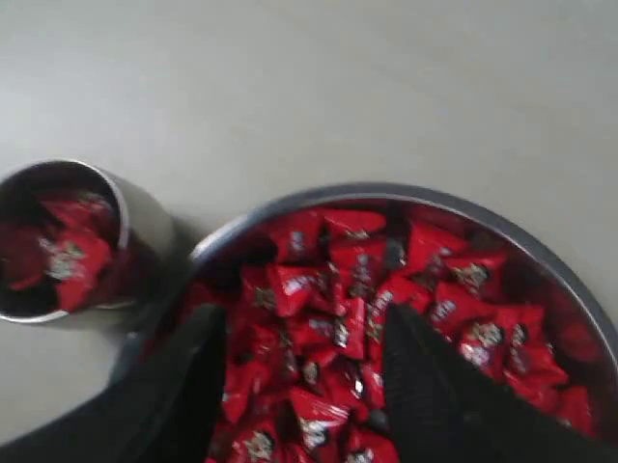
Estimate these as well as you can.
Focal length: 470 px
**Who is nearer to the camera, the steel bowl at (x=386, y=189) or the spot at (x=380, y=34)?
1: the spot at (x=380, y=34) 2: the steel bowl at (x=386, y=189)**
2

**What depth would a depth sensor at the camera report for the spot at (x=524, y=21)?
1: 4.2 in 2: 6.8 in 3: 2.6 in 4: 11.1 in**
4

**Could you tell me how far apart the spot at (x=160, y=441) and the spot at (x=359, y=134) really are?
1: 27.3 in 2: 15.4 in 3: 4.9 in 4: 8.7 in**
4

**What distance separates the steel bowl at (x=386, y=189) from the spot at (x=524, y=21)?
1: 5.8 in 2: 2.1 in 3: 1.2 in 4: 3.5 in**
1

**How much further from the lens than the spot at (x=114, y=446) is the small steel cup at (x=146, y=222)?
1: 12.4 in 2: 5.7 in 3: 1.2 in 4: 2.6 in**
2

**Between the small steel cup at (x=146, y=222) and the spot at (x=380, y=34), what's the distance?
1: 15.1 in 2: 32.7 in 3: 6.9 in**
3

